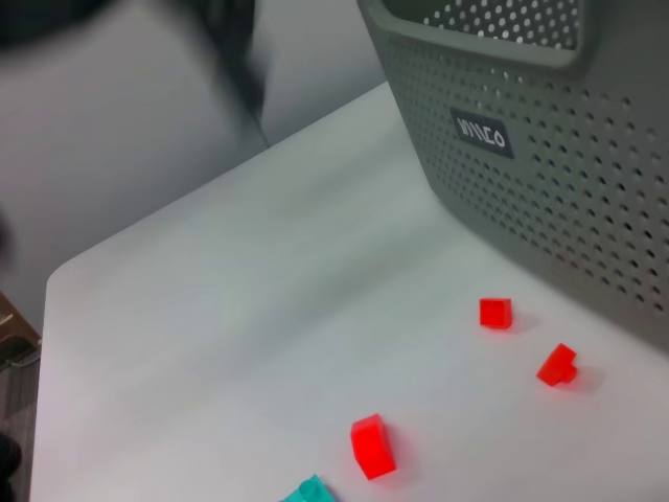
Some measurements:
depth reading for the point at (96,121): 29.2 in
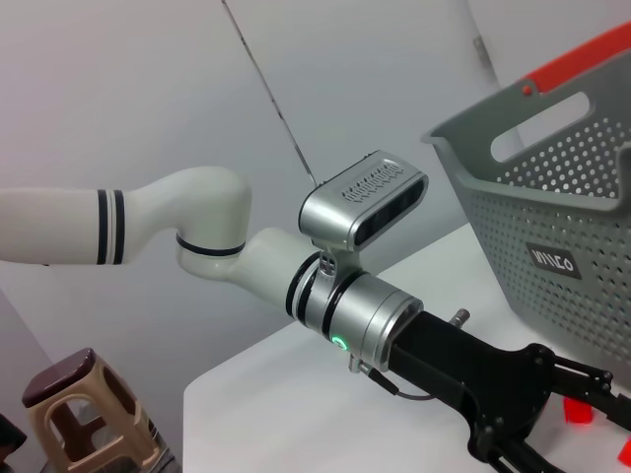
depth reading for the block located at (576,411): 16.2 in
